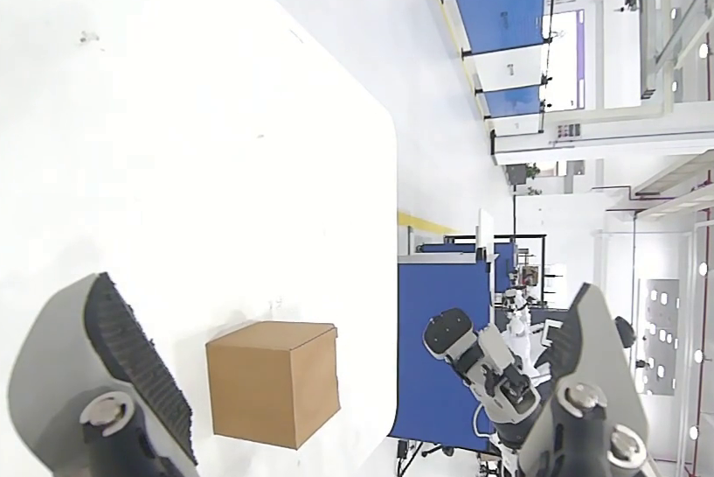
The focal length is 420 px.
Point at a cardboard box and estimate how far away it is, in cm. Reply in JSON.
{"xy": [273, 374], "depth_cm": 32.1}
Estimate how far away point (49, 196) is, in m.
0.22
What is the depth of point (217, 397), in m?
0.34
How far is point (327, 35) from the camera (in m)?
1.97
